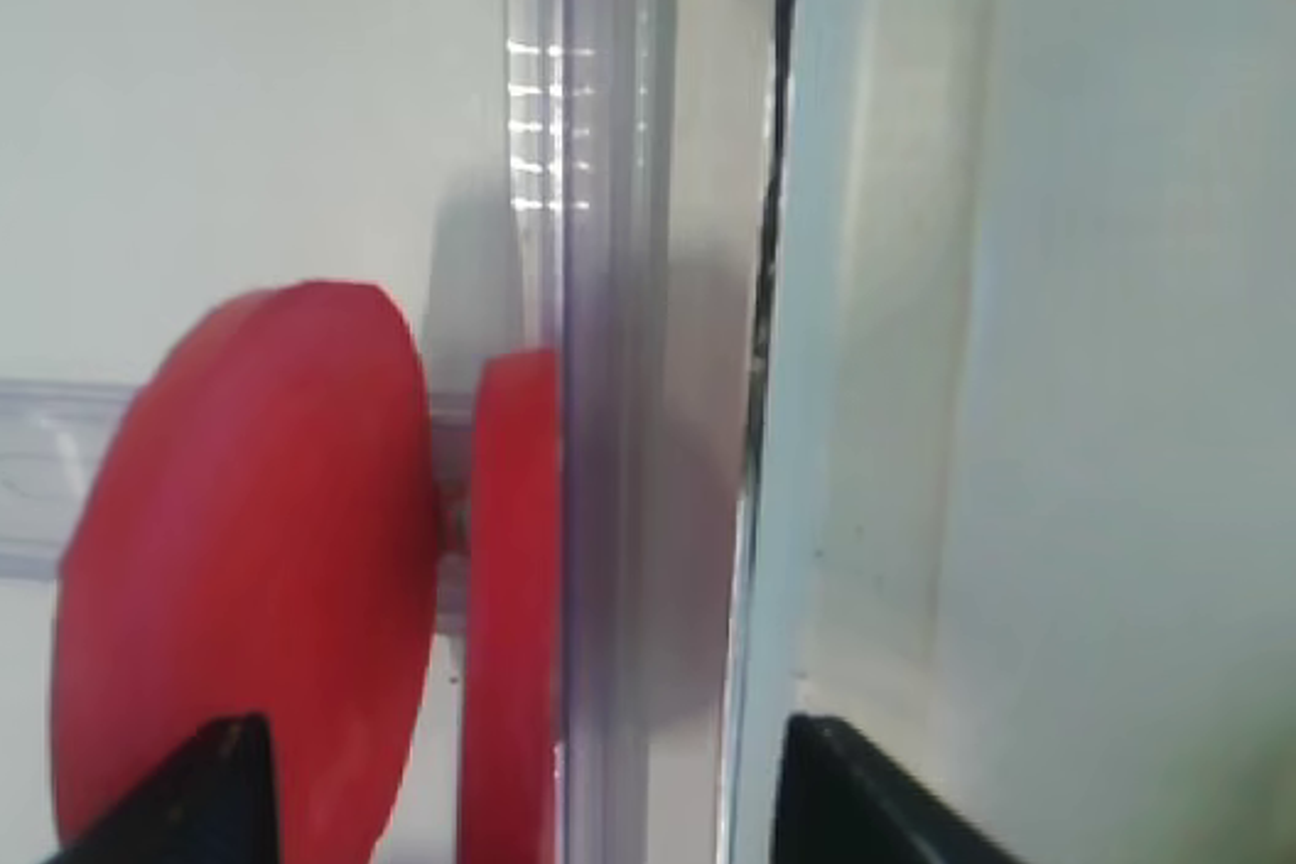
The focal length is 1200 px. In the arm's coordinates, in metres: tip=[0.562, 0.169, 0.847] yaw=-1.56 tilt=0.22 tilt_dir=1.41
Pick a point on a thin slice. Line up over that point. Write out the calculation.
Thin slice: at (511, 690)
Where the gripper would land: (523, 763)
Offset right in the image ≈ 0.001 m
Offset up in the image ≈ 0.015 m
Image right, in the arm's axes = (cos(yaw), sin(yaw)) = (cos(-1.56), sin(-1.56)) = (0.011, -1.000)
Image up, in the arm's axes = (-sin(yaw), cos(yaw)) = (1.000, 0.011)
Move = offset right × image right + offset up × image up = 0.001 × (0.011, -1.000) + 0.015 × (1.000, 0.011) = (0.015, -0.001) m
Goal = tip + move = (0.562, 0.169) + (0.015, -0.001) = (0.577, 0.168) m
Length of the move = √(0.015² + (-0.001)²) = 0.015 m
Lined up before the move (within 0.02 m)? 0.015 < 0.02, so yes
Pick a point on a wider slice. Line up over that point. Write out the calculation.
Wider slice: at (254, 617)
Where the gripper would land: (523, 763)
Offset right in the image ≈ -0.026 m
Offset up in the image ≈ 0.015 m
Image right, in the arm's axes = (cos(yaw), sin(yaw)) = (cos(-1.56), sin(-1.56)) = (0.011, -1.000)
Image up, in the arm's axes = (-sin(yaw), cos(yaw)) = (1.000, 0.011)
Move = offset right × image right + offset up × image up = -0.026 × (0.011, -1.000) + 0.015 × (1.000, 0.011) = (0.015, 0.026) m
Goal = tip + move = (0.562, 0.169) + (0.015, 0.026) = (0.577, 0.195) m
Length of the move = √(0.015² + 0.026²) = 0.030 m
Lined up before the move (within 0.02 m)? 0.030 ≥ 0.02, so no
